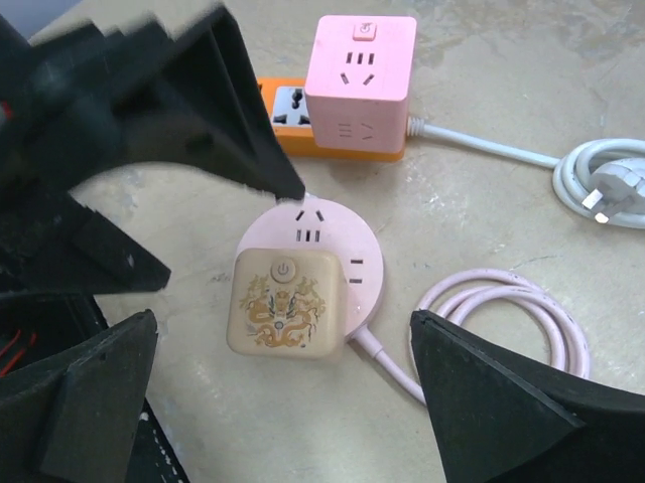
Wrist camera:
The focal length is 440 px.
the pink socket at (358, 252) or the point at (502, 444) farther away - the pink socket at (358, 252)
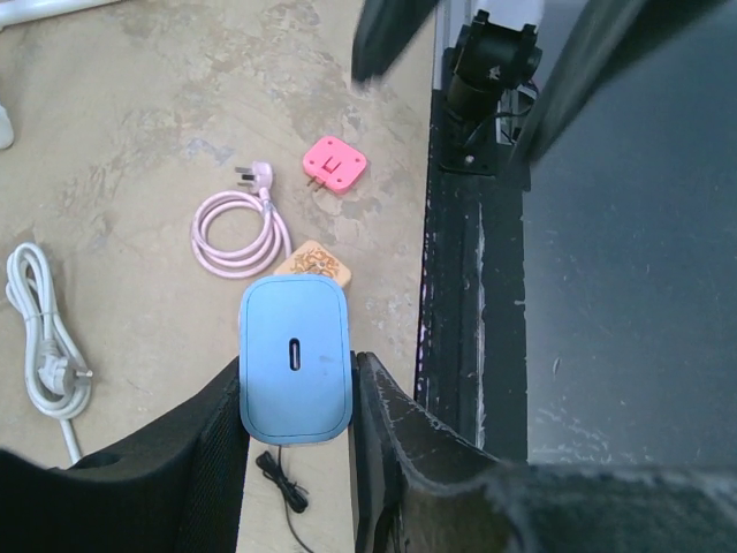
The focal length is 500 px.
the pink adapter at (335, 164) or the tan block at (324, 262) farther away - the pink adapter
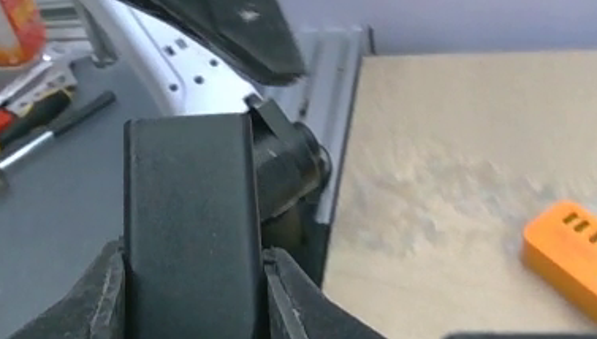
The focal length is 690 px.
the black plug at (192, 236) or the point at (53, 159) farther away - the point at (53, 159)
